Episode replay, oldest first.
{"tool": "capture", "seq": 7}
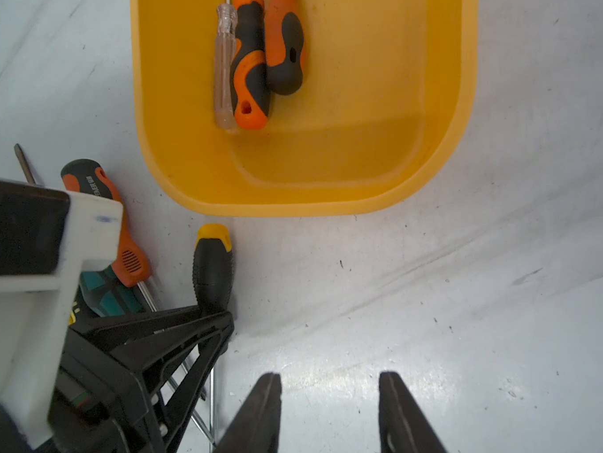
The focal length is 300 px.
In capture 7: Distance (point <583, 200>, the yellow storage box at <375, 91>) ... 12.7 centimetres
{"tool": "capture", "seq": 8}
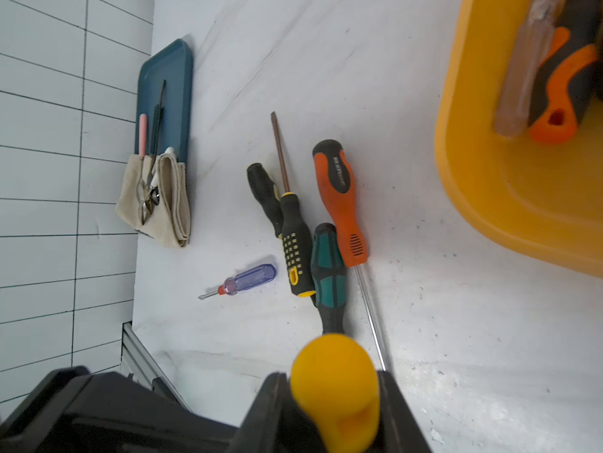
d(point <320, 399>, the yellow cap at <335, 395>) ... 0.4 centimetres
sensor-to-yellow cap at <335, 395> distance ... 7.1 centimetres
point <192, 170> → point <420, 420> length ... 43.1 centimetres
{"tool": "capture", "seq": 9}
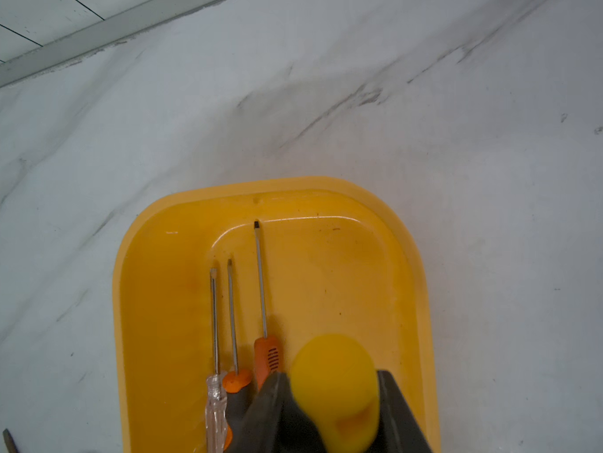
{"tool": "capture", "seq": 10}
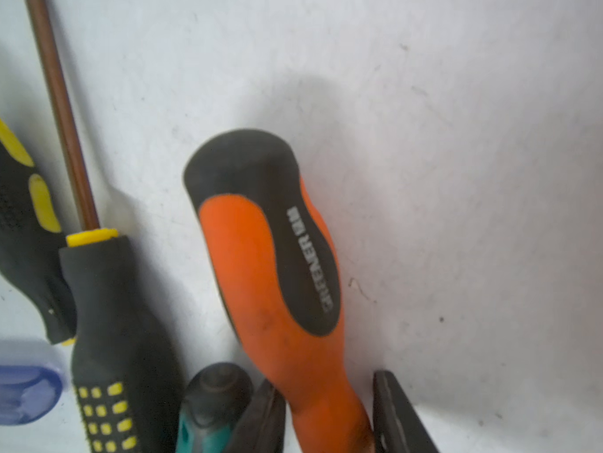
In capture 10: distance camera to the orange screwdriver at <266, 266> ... 6.5 centimetres
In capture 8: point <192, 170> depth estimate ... 48.5 centimetres
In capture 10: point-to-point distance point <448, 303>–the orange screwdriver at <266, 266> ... 5.4 centimetres
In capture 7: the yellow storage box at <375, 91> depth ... 17.7 centimetres
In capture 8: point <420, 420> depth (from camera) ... 20.9 centimetres
